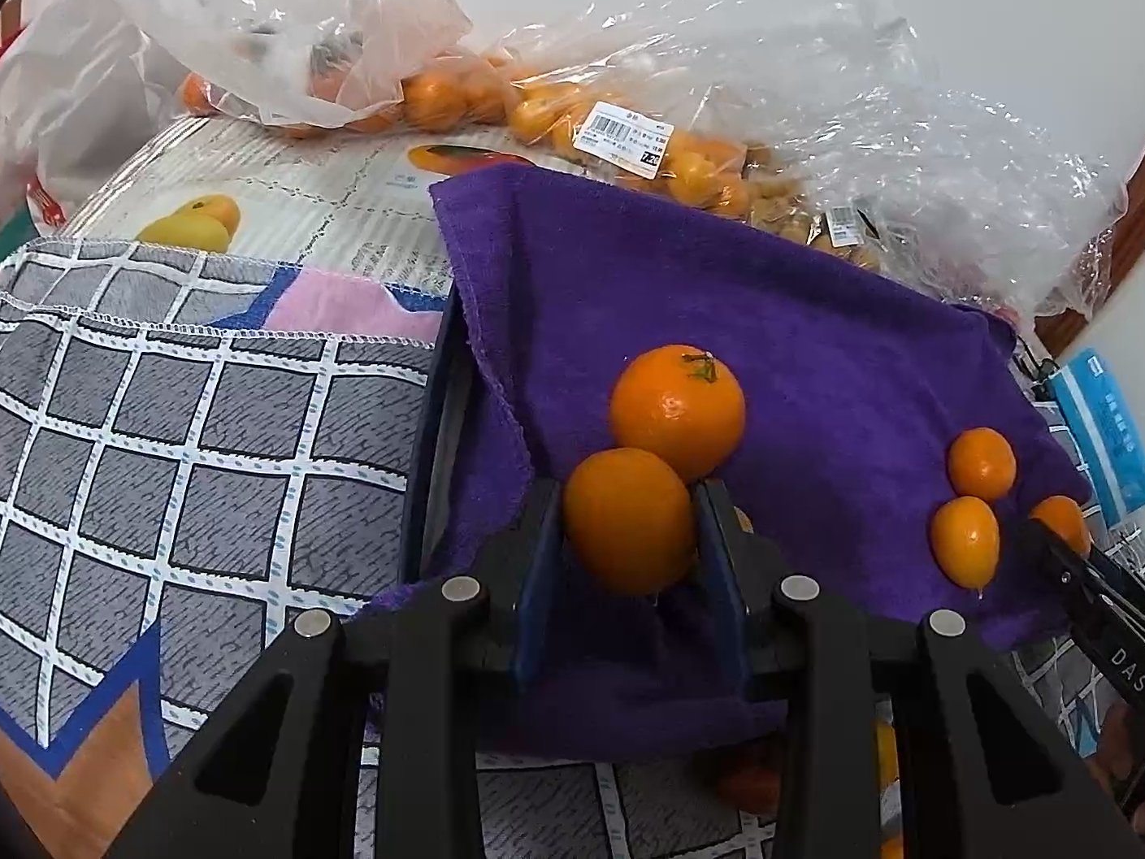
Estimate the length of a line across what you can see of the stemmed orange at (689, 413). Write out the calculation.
True span: about 4.2 cm
Edge pixels: (619, 376), (739, 441)
Span in pixels = sqrt((739 - 619)^2 + (441 - 376)^2) = 136 px
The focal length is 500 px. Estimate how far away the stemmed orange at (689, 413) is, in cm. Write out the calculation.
Distance = focal length * true span / span in pixels = 500 * 4.2 / 136 = 15.4 cm
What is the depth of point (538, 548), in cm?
8.8
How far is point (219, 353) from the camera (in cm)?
13.1
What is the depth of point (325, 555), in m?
0.107
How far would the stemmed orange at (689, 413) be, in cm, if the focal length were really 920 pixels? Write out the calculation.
Distance = focal length * true span / span in pixels = 920 * 4.2 / 136 = 28.4 cm
